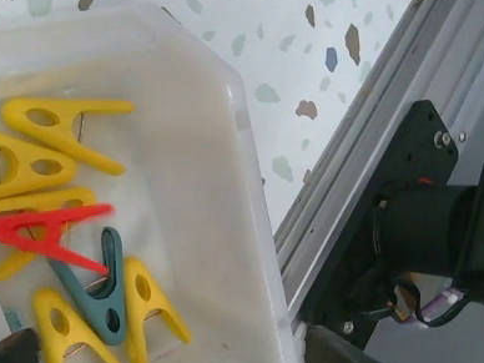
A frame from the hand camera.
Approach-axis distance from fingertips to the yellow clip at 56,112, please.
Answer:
106 millimeters.
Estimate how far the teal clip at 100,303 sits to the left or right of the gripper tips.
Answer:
Left: 38 millimeters.
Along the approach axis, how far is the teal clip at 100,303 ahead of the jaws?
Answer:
56 millimeters.
